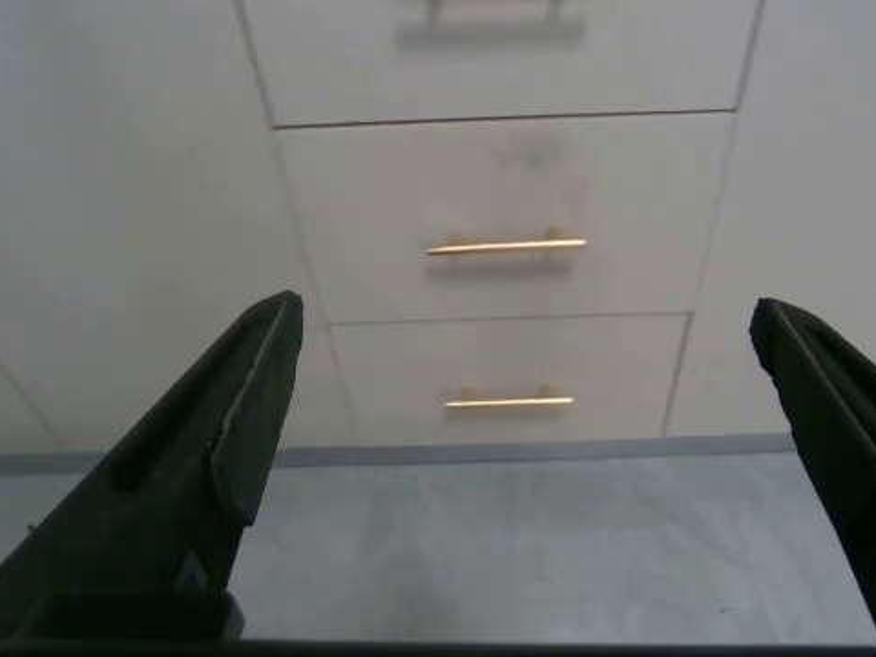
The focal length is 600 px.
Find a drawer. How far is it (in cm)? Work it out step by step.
Location: (367, 61)
Edge pixels: (260, 62), (741, 62)
Apparent size = 741 - 260 = 481 px
Actual size ≈ 40.8 cm
Distance = focal length * actual size / apparent size = 600 * 40.8 / 481 = 50.9 cm
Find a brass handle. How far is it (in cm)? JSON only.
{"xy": [468, 402], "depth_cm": 77.9}
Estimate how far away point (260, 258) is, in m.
0.631
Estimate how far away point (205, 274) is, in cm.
64.4
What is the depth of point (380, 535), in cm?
80.4
